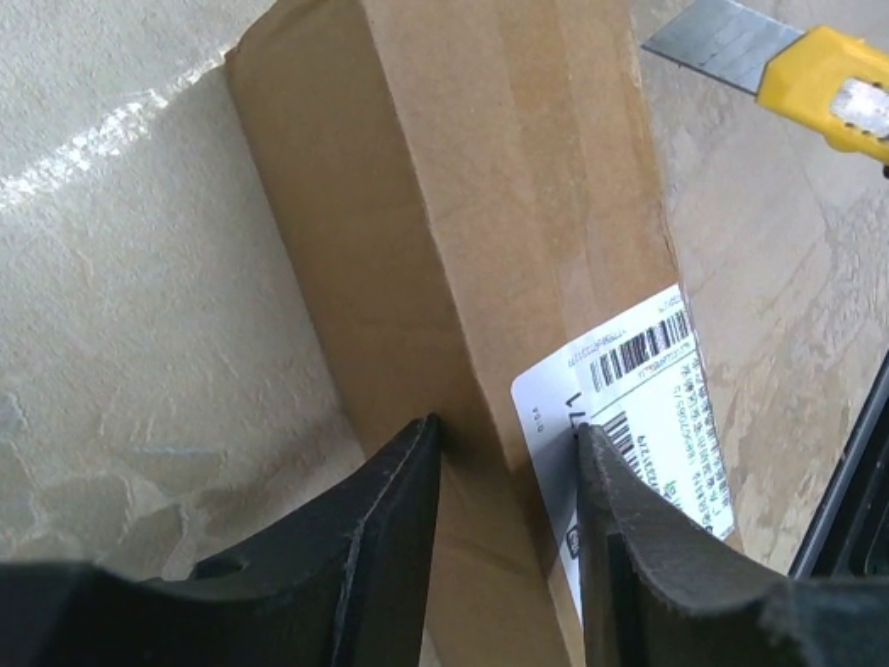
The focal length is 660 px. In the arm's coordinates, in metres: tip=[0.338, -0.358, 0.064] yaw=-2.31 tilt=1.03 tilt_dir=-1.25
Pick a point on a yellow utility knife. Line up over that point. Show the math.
Yellow utility knife: pixel (820, 77)
Where the gripper would land: (505, 436)
Error right in the image: about 0.066 m
Error up in the image: about 0.085 m
Image right, in the arm's axes = (cos(yaw), sin(yaw)) = (cos(-2.31), sin(-2.31)) = (-0.674, -0.739)
Image up, in the arm's axes = (-sin(yaw), cos(yaw)) = (0.739, -0.674)
Move = error right * image right + error up * image up = 0.066 * (-0.674, -0.739) + 0.085 * (0.739, -0.674) = (0.018, -0.106) m
Goal = tip + move = (0.338, -0.358) + (0.018, -0.106) = (0.356, -0.464) m
Distance to move = sqrt(0.018^2 + (-0.106)^2) = 0.108 m
Lined up already (within 0.02 m)? 0.108 >= 0.02, so no
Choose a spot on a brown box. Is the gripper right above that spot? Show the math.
Brown box: pixel (438, 97)
Where the gripper would land: (505, 436)
Error right in the image: about -0.027 m
Error up in the image: about 0.066 m
Image right, in the arm's axes = (cos(yaw), sin(yaw)) = (cos(-2.31), sin(-2.31)) = (-0.674, -0.739)
Image up, in the arm's axes = (-sin(yaw), cos(yaw)) = (0.739, -0.674)
Move = error right * image right + error up * image up = -0.027 * (-0.674, -0.739) + 0.066 * (0.739, -0.674) = (0.067, -0.025) m
Goal = tip + move = (0.338, -0.358) + (0.067, -0.025) = (0.405, -0.383) m
Distance to move = sqrt(0.067^2 + (-0.025)^2) = 0.072 m
Lined up (within 0.02 m)? 0.072 >= 0.02, so no
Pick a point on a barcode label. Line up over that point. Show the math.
Barcode label: pixel (654, 340)
Where the gripper would land: (505, 436)
Error right in the image: about 0.036 m
Error up in the image: about 0.022 m
Image right, in the arm's axes = (cos(yaw), sin(yaw)) = (cos(-2.31), sin(-2.31)) = (-0.674, -0.739)
Image up, in the arm's axes = (-sin(yaw), cos(yaw)) = (0.739, -0.674)
Move = error right * image right + error up * image up = 0.036 * (-0.674, -0.739) + 0.022 * (0.739, -0.674) = (-0.008, -0.041) m
Goal = tip + move = (0.338, -0.358) + (-0.008, -0.041) = (0.330, -0.399) m
Distance to move = sqrt((-0.008)^2 + (-0.041)^2) = 0.042 m
Lined up already (within 0.02 m)? 0.042 >= 0.02, so no
